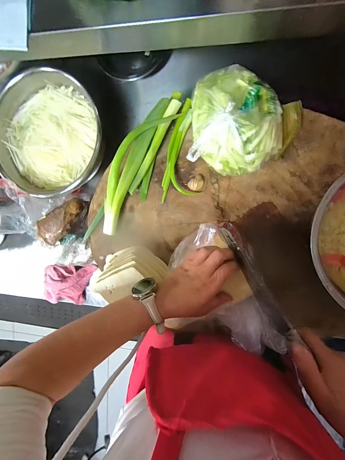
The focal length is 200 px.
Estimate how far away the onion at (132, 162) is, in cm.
37.0
